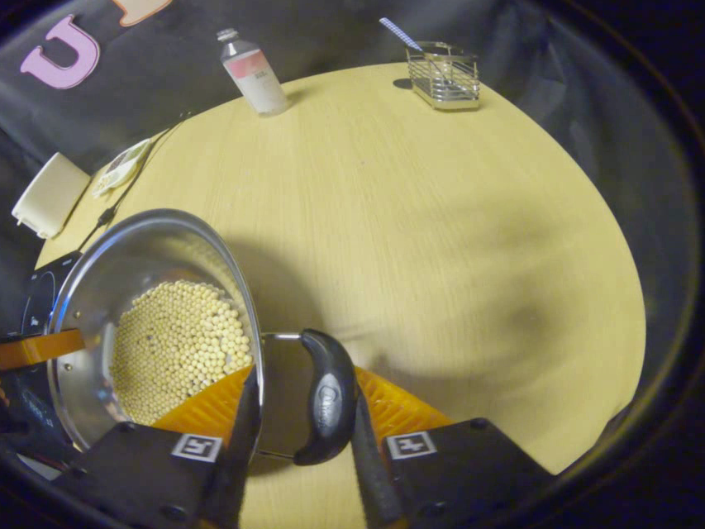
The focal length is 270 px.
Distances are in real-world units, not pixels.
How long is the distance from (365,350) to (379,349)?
0.01 metres

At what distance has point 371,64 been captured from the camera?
1.344ft

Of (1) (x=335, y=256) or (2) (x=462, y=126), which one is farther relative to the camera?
(2) (x=462, y=126)

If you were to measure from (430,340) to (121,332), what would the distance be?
0.31m

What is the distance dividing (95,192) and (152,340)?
508 mm

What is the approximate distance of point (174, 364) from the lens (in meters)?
0.18

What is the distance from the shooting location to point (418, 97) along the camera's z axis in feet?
1.04

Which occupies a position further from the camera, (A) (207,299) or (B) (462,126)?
(B) (462,126)

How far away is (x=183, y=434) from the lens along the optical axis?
0.190 feet

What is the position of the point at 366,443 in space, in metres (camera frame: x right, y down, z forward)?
(0.009, 0.074, 0.077)

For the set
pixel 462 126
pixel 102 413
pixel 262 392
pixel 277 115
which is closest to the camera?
pixel 262 392

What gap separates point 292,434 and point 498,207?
0.893 feet

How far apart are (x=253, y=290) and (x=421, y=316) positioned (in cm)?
14.1

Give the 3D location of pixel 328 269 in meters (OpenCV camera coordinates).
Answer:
(-0.019, 0.005, 0.216)

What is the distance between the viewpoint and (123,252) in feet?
0.62

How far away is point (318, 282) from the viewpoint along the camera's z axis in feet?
0.70

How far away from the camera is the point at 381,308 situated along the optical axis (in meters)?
0.20

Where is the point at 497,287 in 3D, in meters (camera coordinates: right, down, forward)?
(0.115, 0.020, 0.187)

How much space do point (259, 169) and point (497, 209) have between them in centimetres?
26.9

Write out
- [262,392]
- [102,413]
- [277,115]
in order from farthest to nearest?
[277,115], [102,413], [262,392]

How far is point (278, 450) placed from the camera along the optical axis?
146 millimetres

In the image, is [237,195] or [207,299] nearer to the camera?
[207,299]

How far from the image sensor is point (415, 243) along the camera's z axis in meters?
0.21
